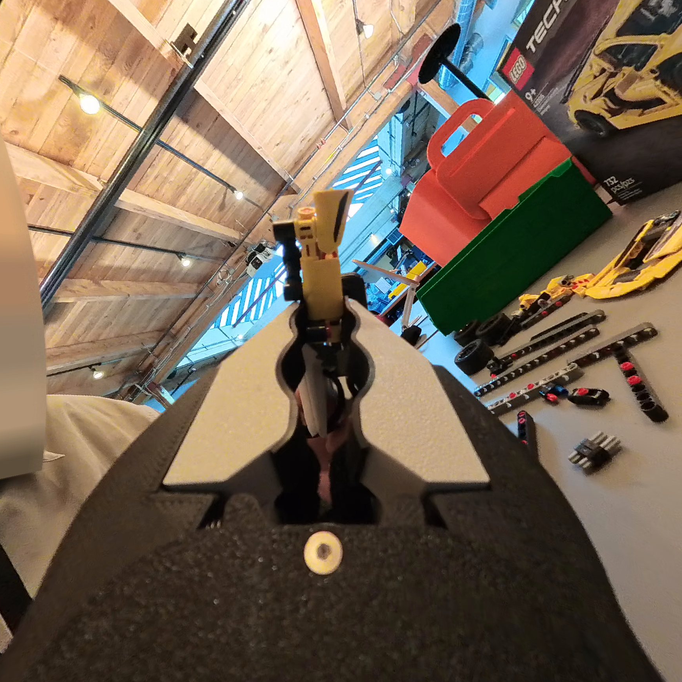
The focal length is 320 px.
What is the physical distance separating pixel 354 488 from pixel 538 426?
137 mm

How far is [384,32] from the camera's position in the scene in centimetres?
413.7

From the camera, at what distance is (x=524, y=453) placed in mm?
71

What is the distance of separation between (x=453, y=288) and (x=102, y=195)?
3.147 meters

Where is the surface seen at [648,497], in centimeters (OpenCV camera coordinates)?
(13.2, 6.7, 14.2)

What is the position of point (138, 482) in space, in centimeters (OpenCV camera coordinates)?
(-4.1, 2.8, 6.3)

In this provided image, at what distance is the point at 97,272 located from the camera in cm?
359.4

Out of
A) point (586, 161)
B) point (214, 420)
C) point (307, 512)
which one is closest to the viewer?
point (214, 420)

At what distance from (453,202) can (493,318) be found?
0.390m

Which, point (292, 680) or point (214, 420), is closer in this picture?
point (292, 680)

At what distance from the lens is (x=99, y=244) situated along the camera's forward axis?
10.886ft

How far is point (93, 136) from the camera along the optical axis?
2.472 m

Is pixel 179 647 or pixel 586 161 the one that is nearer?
pixel 179 647

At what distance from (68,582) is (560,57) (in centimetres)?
57.2

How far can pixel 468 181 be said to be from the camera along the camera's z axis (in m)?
0.666

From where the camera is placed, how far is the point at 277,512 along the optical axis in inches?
8.26

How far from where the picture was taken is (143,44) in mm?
2243

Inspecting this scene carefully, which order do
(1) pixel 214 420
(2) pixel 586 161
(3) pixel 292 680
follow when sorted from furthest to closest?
1. (2) pixel 586 161
2. (1) pixel 214 420
3. (3) pixel 292 680

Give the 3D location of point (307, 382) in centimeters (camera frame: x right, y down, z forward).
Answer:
(-1.9, 2.3, 17.9)

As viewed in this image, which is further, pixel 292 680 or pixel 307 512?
pixel 307 512

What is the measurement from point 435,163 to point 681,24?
0.434m

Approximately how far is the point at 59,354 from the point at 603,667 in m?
5.178

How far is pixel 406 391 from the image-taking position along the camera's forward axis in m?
0.086
